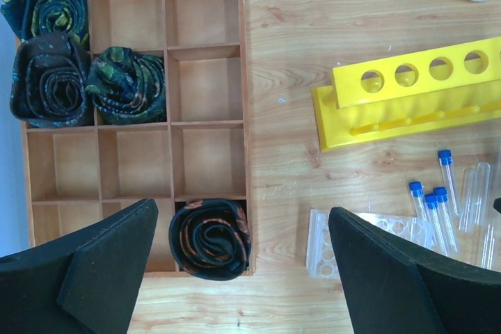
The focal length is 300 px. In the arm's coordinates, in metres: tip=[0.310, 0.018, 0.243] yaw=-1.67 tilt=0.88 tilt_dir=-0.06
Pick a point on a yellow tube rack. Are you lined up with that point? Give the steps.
Yellow tube rack: at (461, 81)
Going straight down, the gripper lands at: (251, 187)
Gap right in the picture ≈ 0.195 m
Gap up in the picture ≈ 0.105 m
Picture right, in the arm's axes = (cos(yaw), sin(yaw)) = (cos(-1.67), sin(-1.67)) = (-0.099, -0.995)
Picture up, in the arm's axes = (-sin(yaw), cos(yaw)) = (0.995, -0.099)
Move = gap right × picture right + gap up × picture up = 0.195 × (-0.099, -0.995) + 0.105 × (0.995, -0.099) = (0.085, -0.204) m
Target = tip + move = (0.310, 0.018) + (0.085, -0.204) = (0.395, -0.186) m
Length of the move = √(0.085² + (-0.204)²) = 0.221 m
Lined up (within 0.02 m)? 0.221 ≥ 0.02, so no
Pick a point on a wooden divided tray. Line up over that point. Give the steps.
Wooden divided tray: at (101, 166)
Going straight down, the gripper lands at: (251, 187)
Gap right in the picture ≈ -0.172 m
Gap up in the picture ≈ 0.020 m
Picture right, in the arm's axes = (cos(yaw), sin(yaw)) = (cos(-1.67), sin(-1.67)) = (-0.099, -0.995)
Picture up, in the arm's axes = (-sin(yaw), cos(yaw)) = (0.995, -0.099)
Move = gap right × picture right + gap up × picture up = -0.172 × (-0.099, -0.995) + 0.020 × (0.995, -0.099) = (0.037, 0.169) m
Target = tip + move = (0.310, 0.018) + (0.037, 0.169) = (0.347, 0.187) m
Length of the move = √(0.037² + 0.169²) = 0.173 m
Already lined up (within 0.02 m)? 0.173 ≥ 0.02, so no
